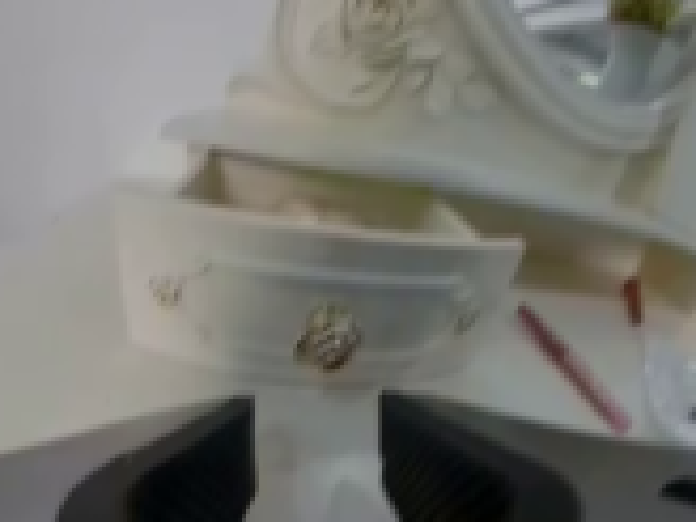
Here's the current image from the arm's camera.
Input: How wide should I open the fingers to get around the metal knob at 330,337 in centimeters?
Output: 2.4 cm
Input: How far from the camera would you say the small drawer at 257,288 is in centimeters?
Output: 12.1 cm
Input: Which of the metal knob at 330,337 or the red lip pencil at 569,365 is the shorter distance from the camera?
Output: the metal knob
